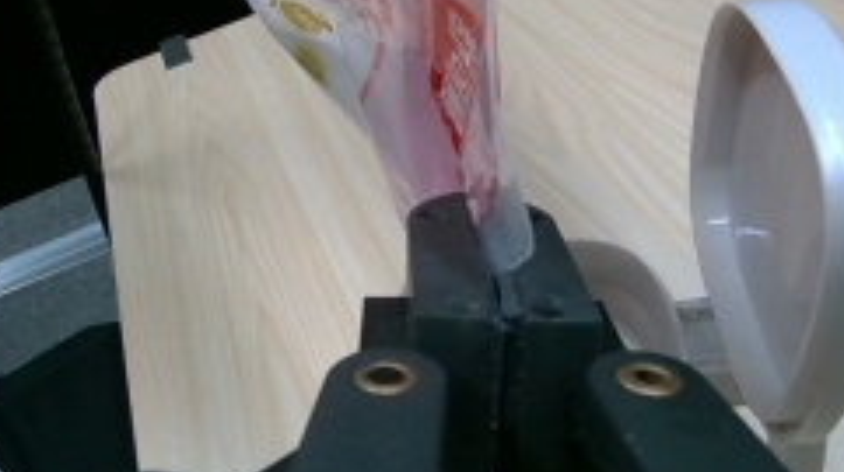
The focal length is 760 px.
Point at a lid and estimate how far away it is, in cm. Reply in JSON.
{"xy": [803, 354], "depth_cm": 12.5}
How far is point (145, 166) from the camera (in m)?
0.475
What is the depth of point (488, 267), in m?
0.095
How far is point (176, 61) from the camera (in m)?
0.570
